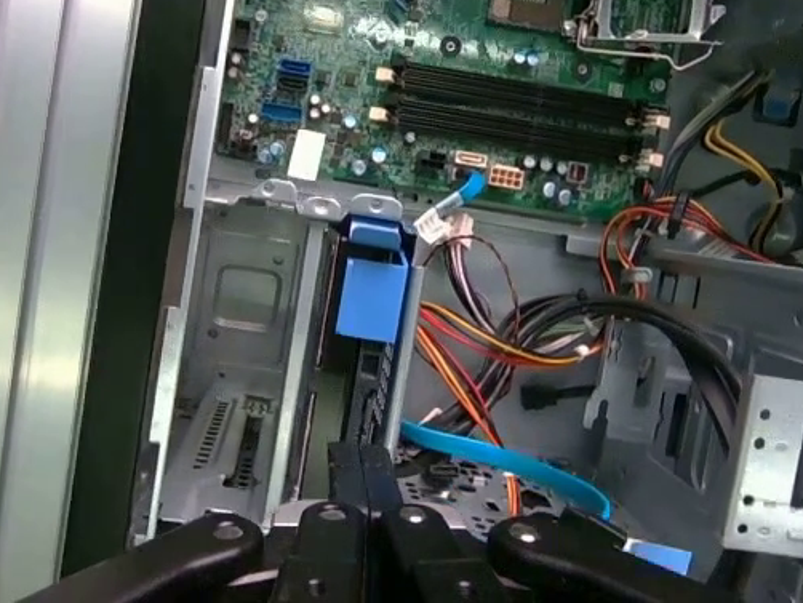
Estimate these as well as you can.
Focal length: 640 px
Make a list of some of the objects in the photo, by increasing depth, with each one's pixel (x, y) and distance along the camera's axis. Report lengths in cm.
blue flat cable: [571, 488], 22.8 cm
black cable bundle: [717, 381], 26.7 cm

